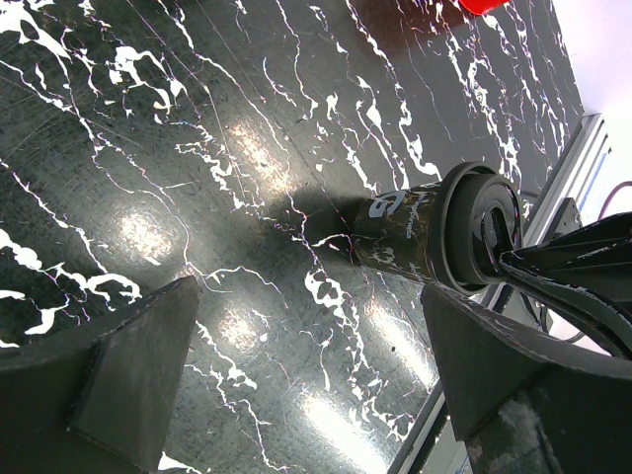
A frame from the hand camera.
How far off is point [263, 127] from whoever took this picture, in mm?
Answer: around 276mm
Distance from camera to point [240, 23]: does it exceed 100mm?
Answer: yes
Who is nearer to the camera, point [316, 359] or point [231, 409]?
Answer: point [231, 409]
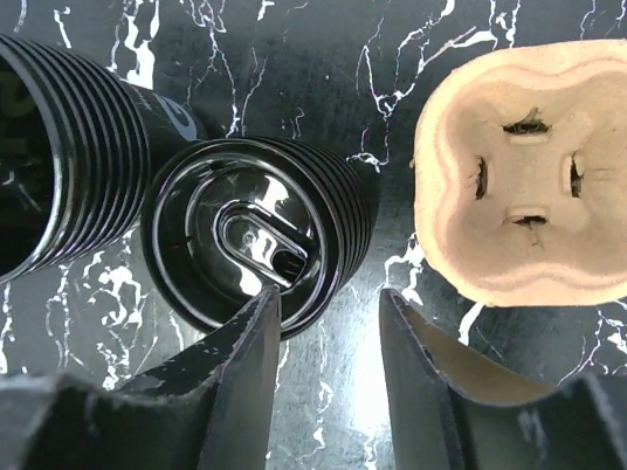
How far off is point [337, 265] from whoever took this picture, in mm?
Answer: around 184mm
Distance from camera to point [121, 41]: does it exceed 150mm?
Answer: yes
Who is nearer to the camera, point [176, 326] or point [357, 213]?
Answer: point [357, 213]
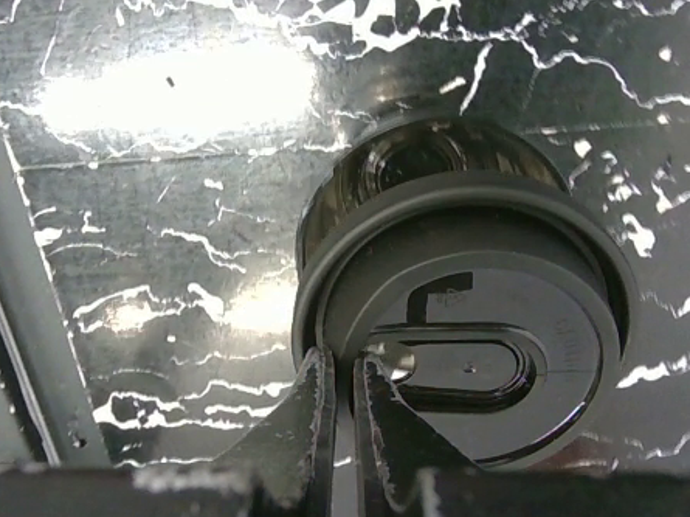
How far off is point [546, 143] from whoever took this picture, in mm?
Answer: around 270mm
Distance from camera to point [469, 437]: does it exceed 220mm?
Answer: no
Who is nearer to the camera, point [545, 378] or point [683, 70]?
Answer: point [545, 378]
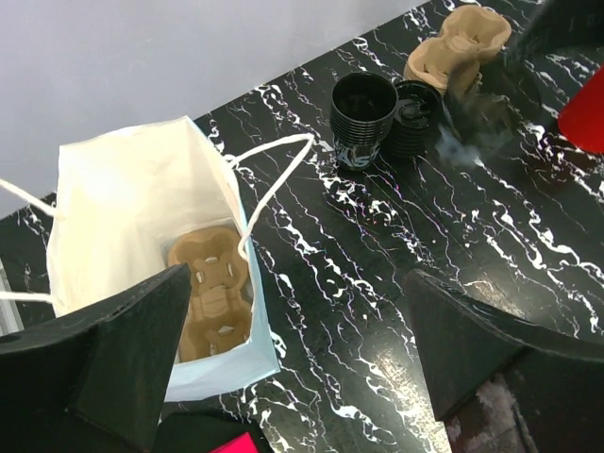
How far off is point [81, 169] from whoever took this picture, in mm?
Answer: around 314mm
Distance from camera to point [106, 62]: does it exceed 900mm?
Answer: no
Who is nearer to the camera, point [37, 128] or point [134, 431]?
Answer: point [134, 431]
